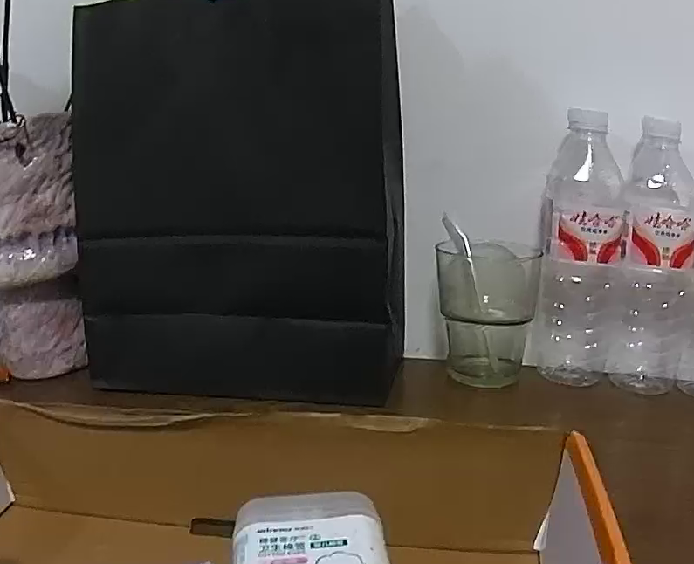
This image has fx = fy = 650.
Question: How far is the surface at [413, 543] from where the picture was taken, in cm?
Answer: 30.5cm

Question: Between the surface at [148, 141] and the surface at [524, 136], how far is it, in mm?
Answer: 299mm

